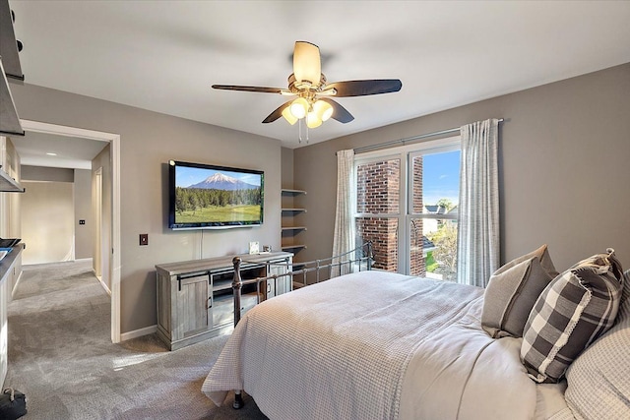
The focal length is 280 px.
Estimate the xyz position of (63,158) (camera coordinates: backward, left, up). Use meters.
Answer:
(-5.80, 5.24, 1.07)

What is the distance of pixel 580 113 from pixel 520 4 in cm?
140

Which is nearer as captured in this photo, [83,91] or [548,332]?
[548,332]

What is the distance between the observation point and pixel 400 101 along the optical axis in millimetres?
2965

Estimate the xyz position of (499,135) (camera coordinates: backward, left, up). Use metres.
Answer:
(-2.82, -1.87, 0.76)

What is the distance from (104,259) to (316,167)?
13.0 feet

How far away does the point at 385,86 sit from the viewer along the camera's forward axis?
183cm

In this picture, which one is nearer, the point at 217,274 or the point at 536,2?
the point at 536,2

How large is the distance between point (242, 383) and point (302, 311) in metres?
0.63

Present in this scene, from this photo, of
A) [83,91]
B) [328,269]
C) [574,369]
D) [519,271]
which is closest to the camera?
[574,369]

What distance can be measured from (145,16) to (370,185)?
3142 mm

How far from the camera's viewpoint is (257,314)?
1.77 metres

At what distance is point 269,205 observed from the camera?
434 centimetres

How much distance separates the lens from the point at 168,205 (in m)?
3.30

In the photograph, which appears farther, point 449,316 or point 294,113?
point 294,113

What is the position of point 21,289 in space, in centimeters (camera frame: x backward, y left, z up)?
(-480, 507, -137)

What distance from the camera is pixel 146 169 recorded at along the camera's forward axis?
10.4ft

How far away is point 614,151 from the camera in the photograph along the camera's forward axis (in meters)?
2.23

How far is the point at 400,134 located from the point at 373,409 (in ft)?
10.4

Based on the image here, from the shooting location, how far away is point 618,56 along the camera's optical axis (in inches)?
83.2

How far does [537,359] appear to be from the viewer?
104 centimetres

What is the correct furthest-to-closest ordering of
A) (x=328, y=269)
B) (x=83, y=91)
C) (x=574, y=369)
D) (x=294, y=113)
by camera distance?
(x=328, y=269)
(x=83, y=91)
(x=294, y=113)
(x=574, y=369)

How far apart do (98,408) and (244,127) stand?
10.5ft
